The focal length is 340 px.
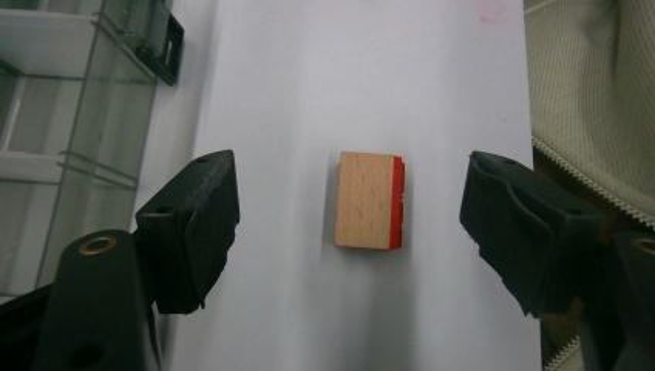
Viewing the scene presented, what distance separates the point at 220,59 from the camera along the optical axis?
15.2 centimetres

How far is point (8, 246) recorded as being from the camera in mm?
136

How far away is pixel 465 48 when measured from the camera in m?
0.152

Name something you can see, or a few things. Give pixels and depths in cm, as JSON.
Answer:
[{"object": "white table", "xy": [309, 76], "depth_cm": 15.0}]

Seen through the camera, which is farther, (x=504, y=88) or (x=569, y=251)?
(x=504, y=88)

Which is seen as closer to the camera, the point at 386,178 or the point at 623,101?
the point at 386,178

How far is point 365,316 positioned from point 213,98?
112 mm

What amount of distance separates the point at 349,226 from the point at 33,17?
12.8cm

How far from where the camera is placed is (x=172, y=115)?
147 millimetres

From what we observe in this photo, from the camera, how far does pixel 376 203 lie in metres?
0.123

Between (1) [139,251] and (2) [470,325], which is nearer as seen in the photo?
(1) [139,251]

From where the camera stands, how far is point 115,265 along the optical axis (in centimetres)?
6.2

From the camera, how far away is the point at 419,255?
5.25 inches

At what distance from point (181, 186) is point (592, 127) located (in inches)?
7.89

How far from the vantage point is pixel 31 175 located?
0.425 feet

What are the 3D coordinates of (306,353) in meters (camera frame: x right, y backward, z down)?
(-0.008, -0.126, 0.063)

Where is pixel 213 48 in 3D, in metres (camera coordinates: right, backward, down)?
(-0.052, -0.153, -0.063)

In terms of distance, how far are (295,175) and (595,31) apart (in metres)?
0.208
